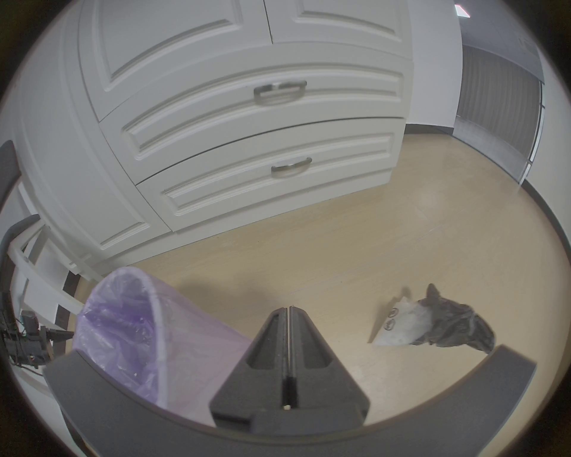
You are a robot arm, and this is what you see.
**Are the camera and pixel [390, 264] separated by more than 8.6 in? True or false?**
true

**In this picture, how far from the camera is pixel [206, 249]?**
~18.0 in

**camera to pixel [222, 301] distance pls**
~13.5 in

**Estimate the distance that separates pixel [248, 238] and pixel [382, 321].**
~16.0 in

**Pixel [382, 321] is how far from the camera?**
~10.1 in

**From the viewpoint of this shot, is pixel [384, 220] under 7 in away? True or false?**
false

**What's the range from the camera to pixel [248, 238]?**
~18.2 in

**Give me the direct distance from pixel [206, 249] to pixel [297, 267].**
~11.6 in

